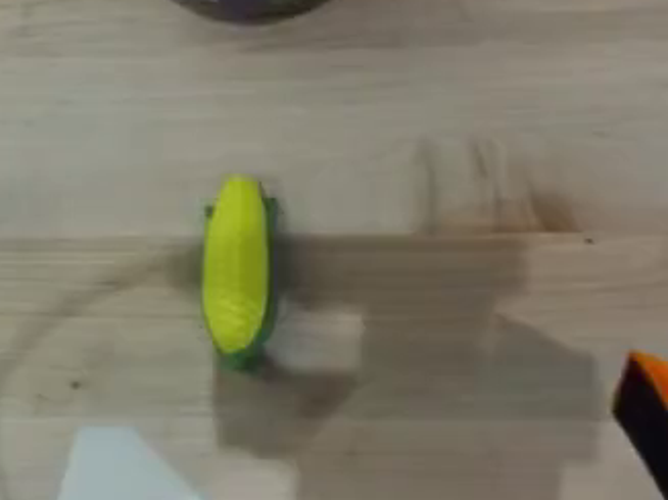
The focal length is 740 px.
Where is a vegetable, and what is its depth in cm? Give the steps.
Position in the image: (237, 266)
Edge pixels: (239, 176), (239, 370)
Size in the image = 370 - 176 = 194 px
Real size ≈ 9.5 cm
Distance = focal length · real size / size in the image = 740 · 9.5 / 194 = 36.2 cm
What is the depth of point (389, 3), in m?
0.369
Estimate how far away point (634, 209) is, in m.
0.364
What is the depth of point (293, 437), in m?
0.379
